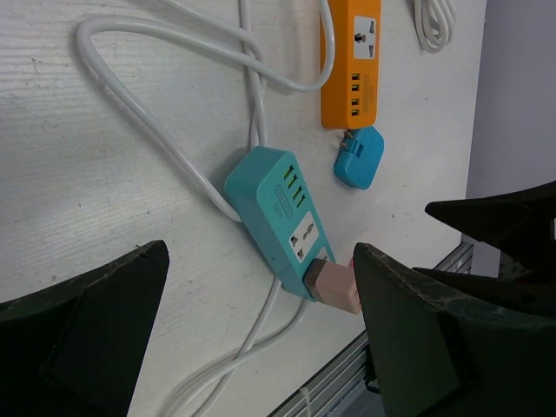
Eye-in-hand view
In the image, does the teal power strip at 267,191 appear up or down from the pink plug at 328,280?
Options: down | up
up
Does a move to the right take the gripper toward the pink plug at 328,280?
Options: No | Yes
Yes
